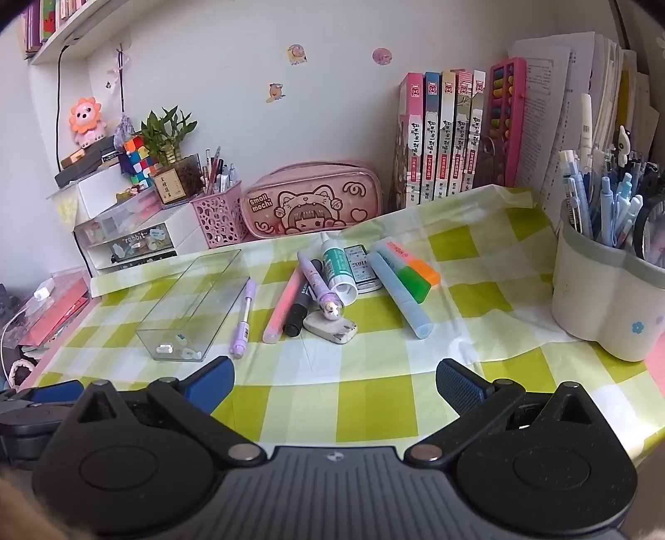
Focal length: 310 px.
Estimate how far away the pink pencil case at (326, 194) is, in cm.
49.6
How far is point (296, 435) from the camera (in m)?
0.203
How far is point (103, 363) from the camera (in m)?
0.308
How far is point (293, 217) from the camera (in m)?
0.480
